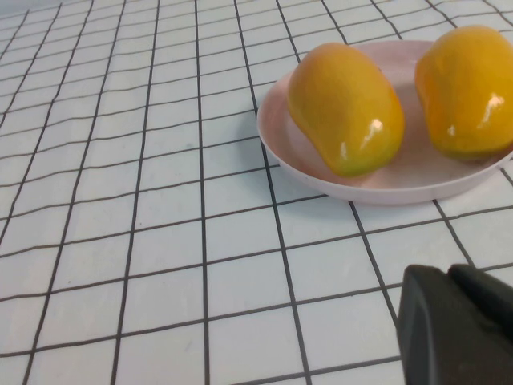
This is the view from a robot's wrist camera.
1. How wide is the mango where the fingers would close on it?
6.1 centimeters.
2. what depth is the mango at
29.5 centimeters.
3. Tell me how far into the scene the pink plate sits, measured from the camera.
30.6 centimeters.
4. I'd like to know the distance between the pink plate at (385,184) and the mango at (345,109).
5.4 centimeters.
